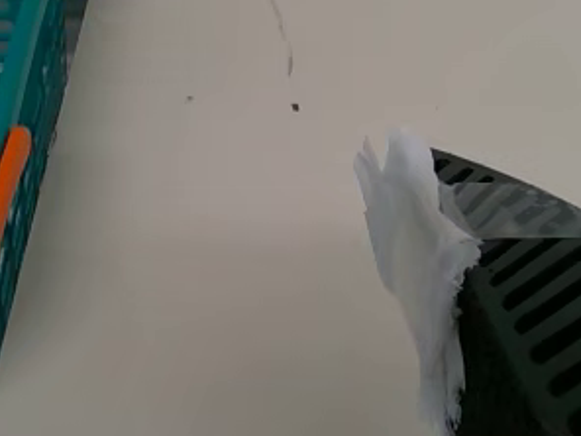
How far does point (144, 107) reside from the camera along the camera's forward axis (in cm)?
41.9

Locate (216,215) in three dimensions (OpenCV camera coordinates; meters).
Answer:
(-0.037, -0.002, 0.378)

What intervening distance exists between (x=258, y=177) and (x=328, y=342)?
98mm

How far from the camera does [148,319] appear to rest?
34.0 cm

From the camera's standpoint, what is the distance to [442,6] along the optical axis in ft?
1.60

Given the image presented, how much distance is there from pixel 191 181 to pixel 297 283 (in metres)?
0.08

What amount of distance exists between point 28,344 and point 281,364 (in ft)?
0.36

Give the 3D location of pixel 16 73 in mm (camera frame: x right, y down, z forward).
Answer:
(-124, -65, 335)

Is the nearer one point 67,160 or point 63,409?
point 63,409

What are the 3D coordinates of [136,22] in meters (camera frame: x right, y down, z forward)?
(-0.096, -0.121, 0.463)

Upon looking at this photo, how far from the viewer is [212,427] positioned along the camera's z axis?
1.023ft

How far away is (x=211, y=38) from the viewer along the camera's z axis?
0.46m

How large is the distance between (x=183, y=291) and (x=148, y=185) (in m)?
0.07

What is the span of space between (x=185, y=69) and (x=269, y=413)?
21.3cm

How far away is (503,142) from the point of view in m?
0.42

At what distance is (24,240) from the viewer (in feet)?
1.19

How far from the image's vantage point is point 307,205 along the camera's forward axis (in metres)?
0.39

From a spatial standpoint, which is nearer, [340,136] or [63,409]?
[63,409]

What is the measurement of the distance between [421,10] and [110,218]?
0.24 meters

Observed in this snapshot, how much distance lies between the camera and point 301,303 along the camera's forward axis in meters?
0.35
